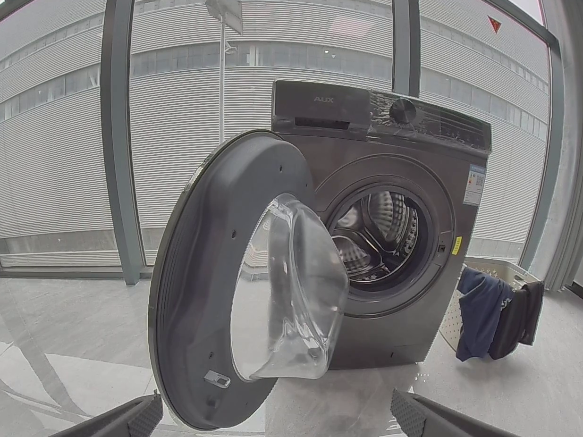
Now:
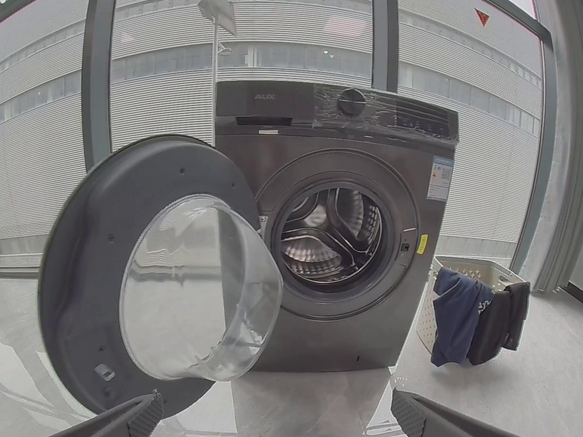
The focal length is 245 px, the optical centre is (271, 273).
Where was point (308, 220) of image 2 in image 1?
[341, 221]
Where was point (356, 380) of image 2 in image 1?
[389, 375]
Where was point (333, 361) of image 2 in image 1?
[368, 358]
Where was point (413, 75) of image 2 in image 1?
[431, 80]
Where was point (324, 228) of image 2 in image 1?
[355, 228]
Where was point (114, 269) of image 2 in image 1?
[232, 269]
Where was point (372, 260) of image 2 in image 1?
[409, 260]
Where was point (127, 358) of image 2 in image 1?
[230, 362]
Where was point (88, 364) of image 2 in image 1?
[200, 372]
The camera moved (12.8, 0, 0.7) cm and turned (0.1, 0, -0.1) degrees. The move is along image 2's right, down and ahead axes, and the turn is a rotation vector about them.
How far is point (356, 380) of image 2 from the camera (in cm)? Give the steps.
In image 1: (389, 375)
Lens distortion: too large to triangulate
Estimated depth ~ 77.6 cm
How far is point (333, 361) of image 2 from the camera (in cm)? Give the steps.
In image 1: (368, 358)
Lens distortion: too large to triangulate
Estimated depth ~ 77.6 cm
